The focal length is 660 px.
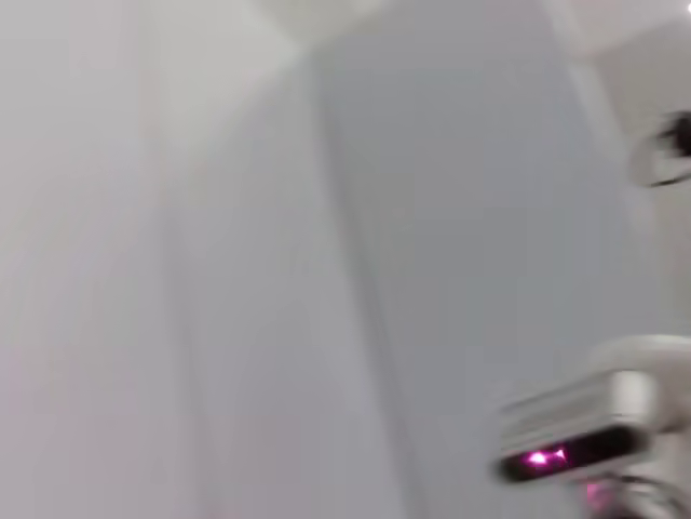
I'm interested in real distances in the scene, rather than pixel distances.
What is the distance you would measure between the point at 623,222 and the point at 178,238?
52.8 centimetres

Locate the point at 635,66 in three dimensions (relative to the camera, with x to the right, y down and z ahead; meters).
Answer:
(0.824, -0.544, 1.844)

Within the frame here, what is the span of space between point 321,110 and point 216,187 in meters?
0.434

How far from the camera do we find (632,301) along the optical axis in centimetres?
77.7

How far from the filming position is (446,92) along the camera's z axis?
99.1 centimetres

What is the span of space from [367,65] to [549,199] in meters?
0.404

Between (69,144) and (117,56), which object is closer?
(69,144)

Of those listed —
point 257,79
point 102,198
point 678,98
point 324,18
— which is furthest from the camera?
point 678,98

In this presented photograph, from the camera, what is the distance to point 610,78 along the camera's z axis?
6.152 feet

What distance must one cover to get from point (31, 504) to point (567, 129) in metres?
0.747

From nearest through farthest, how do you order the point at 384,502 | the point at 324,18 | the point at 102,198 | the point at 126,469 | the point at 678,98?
the point at 126,469
the point at 102,198
the point at 384,502
the point at 324,18
the point at 678,98

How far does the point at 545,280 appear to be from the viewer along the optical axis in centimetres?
84.0

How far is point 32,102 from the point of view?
0.567 meters

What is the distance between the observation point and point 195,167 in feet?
2.460

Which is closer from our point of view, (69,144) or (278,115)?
(69,144)

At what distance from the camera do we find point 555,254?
84.1 centimetres

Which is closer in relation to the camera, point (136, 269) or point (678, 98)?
point (136, 269)

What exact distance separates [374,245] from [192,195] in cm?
36.8

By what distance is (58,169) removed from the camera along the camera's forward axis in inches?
22.17

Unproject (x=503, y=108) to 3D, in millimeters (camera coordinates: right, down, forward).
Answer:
(232, -216, 930)

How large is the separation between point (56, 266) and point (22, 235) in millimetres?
35

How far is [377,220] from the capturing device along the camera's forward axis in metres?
1.022

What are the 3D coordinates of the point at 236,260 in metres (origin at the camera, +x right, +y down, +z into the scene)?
(-0.115, -0.003, 0.747)
